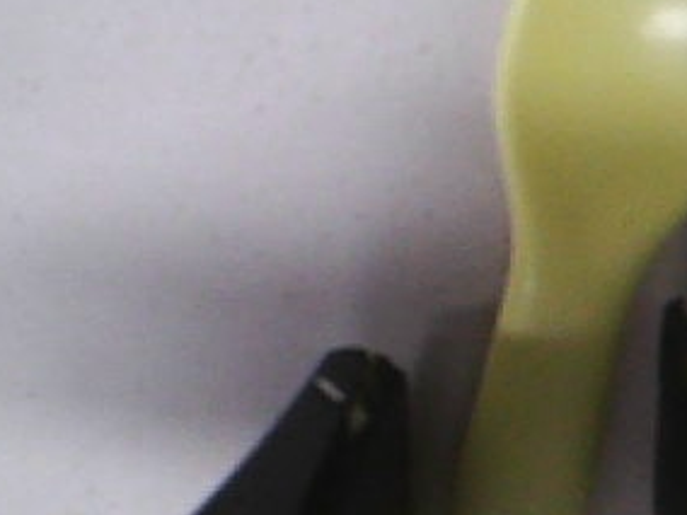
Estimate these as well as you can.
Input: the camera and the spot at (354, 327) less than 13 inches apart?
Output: yes
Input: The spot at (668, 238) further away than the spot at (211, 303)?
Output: no
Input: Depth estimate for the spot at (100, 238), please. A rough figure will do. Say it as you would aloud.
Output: five inches
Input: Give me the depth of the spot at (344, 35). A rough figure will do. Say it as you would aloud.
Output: five inches
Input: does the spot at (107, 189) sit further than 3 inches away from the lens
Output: yes
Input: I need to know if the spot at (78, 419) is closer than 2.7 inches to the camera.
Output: no
